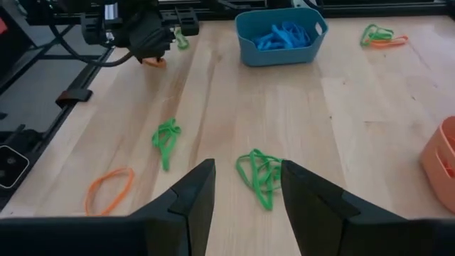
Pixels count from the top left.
How should I move, left or right, to get my gripper in line with the blue basket at 254,21?
Easy: right.
Report the distance the orange basket at 438,153 lies ahead of the fingertips along the gripper's heading. Answer in millimeters. Roughly is fine.
Roughly 124 millimeters.
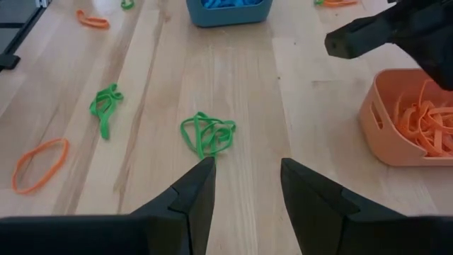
How should I move, left or right, to get my gripper in line with the teal basket at 207,18?
Easy: left.
Report the distance the orange basket at 400,153 lies ahead of the fingertips along the gripper's heading. Answer in millimeters. Roughly is fine.
Roughly 108 millimeters.
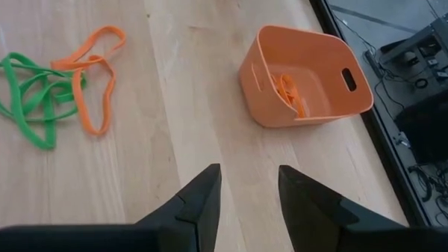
How should I move, left or right, to get my gripper in line with the orange basket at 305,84?
Easy: right.
Report the distance the orange basket lies ahead of the fingertips along the gripper's heading. Answer in millimeters. Roughly is fine.
Roughly 239 millimeters.
